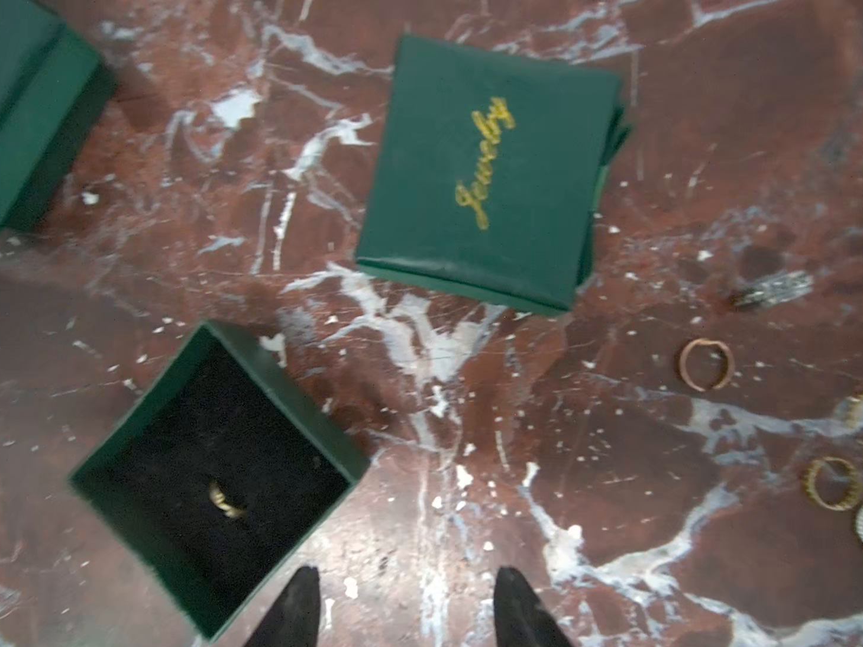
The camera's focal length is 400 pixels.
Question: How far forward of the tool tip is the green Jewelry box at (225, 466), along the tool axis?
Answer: Still 67 millimeters.

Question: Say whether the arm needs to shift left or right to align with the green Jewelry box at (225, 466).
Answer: Left, that's it.

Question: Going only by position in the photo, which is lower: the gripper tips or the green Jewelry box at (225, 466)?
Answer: The gripper tips are lower in the photo.

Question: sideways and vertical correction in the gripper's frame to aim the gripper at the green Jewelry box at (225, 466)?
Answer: It's 75 millimeters to the left and 25 millimeters down.

